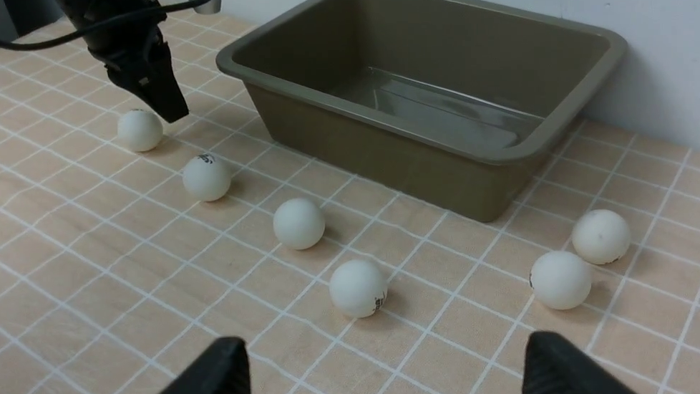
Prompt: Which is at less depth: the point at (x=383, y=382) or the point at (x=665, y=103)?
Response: point at (x=383, y=382)

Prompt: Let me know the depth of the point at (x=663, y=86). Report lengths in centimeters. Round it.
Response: 57

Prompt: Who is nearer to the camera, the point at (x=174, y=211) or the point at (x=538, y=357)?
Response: point at (x=538, y=357)

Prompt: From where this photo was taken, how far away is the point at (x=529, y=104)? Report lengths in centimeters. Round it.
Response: 63

